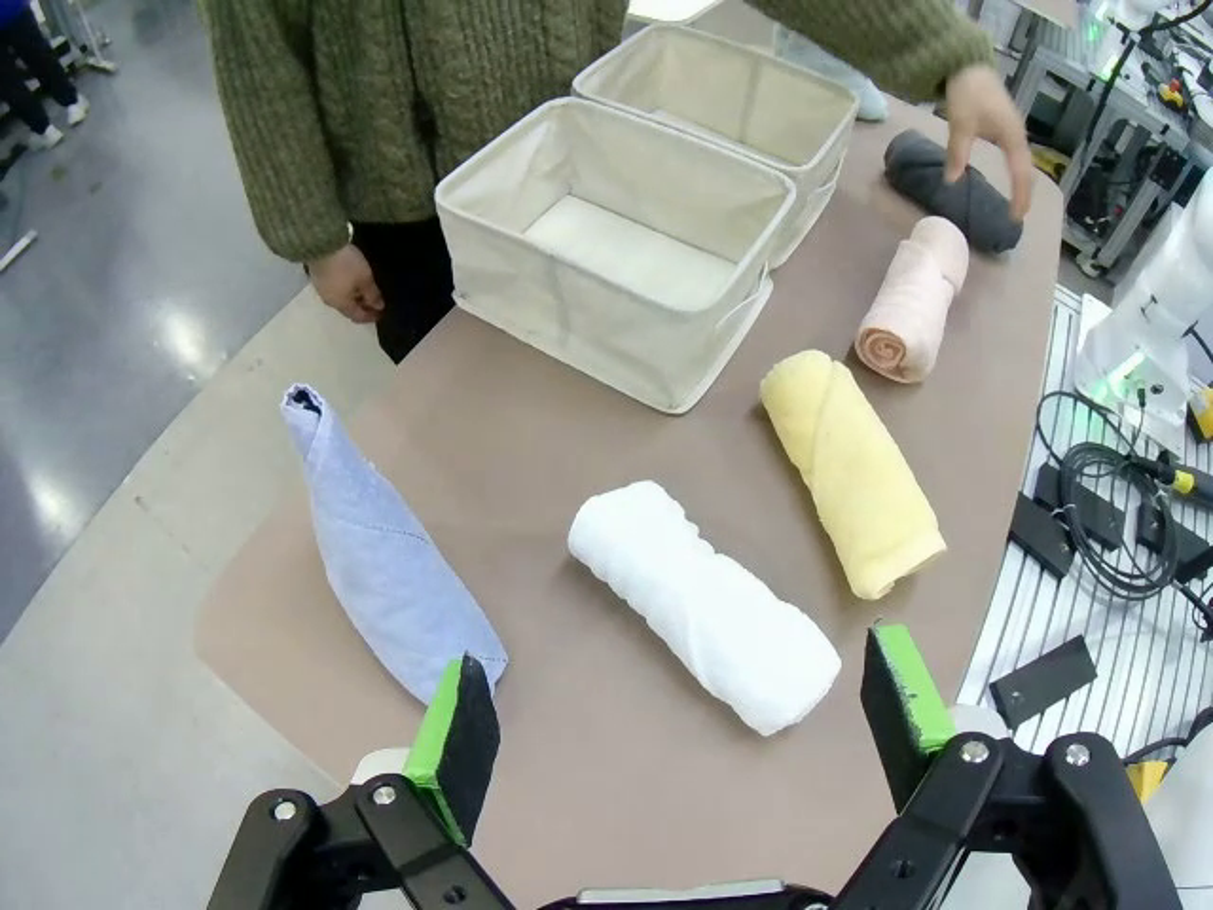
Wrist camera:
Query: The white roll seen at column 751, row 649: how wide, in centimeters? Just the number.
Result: 7.7
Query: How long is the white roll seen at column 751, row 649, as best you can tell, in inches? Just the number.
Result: 8.7
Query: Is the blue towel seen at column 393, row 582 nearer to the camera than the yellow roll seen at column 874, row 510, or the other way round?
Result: blue towel
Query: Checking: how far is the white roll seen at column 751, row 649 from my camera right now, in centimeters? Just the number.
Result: 45.6
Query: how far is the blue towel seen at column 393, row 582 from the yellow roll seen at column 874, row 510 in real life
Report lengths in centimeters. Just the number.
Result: 36.4
